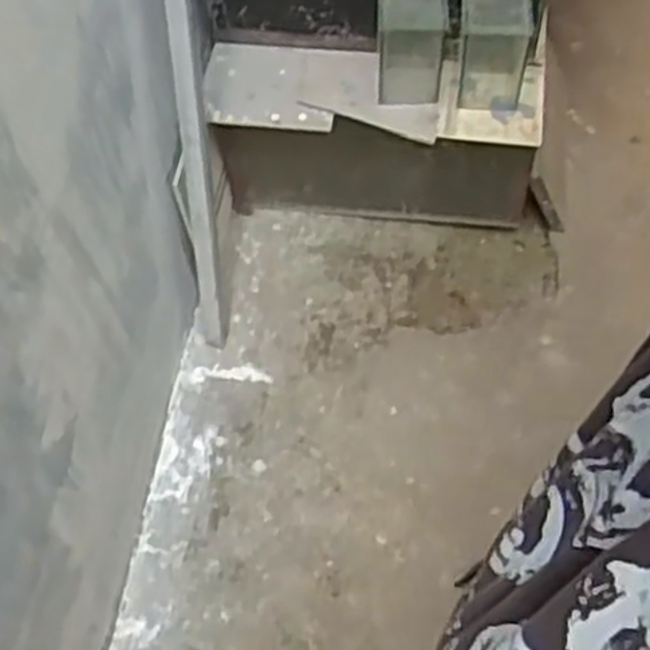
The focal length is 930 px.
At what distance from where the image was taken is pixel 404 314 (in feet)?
5.962

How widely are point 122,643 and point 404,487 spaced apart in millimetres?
527

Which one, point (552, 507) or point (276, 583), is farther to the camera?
point (276, 583)

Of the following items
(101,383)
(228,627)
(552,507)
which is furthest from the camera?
(228,627)

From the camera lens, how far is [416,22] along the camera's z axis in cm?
148.4

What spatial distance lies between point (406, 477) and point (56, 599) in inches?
25.89

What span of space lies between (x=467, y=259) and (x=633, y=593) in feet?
5.173

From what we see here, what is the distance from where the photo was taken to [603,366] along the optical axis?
69.83 inches

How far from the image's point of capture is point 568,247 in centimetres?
191.3

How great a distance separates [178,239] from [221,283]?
0.660ft

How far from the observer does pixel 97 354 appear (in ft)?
4.303

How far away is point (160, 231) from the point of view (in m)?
1.481

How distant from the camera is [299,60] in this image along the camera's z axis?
161.9 cm

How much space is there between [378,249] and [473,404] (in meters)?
0.363

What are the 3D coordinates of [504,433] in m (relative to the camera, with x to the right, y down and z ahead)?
(0.322, 0.190, 1.719)

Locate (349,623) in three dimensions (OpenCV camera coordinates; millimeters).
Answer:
(37, 475, 1566)

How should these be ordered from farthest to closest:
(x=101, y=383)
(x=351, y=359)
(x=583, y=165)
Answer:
(x=583, y=165)
(x=351, y=359)
(x=101, y=383)

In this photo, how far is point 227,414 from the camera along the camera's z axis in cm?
171.2

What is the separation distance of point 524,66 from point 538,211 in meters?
0.365

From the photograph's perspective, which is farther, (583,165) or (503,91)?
(583,165)

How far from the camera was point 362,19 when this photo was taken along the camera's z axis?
61.03 inches

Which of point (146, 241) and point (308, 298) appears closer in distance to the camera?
point (146, 241)

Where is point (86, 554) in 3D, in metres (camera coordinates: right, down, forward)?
(-0.334, 0.315, 1.330)
